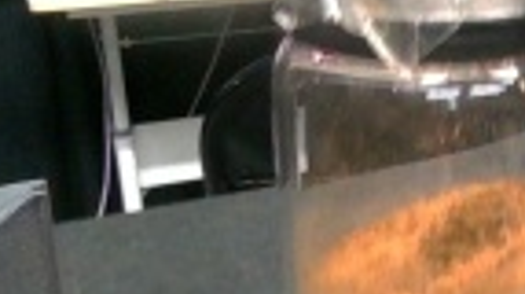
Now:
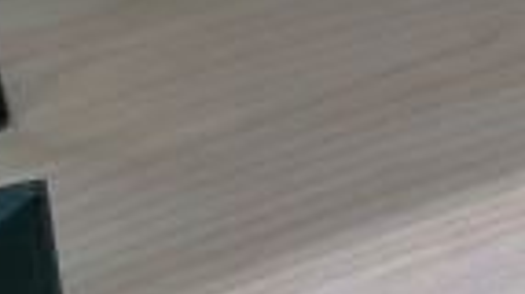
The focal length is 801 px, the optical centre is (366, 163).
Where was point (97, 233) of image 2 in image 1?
out of view
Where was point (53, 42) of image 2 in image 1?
out of view
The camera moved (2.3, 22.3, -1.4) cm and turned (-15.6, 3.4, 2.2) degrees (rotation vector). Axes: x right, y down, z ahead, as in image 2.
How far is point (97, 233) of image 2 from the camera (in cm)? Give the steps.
Match in image 1: out of view, so can't triangulate
Depth ≈ 22.7 cm
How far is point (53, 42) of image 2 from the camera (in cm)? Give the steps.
Match in image 1: out of view, so can't triangulate
Depth ≈ 32.5 cm
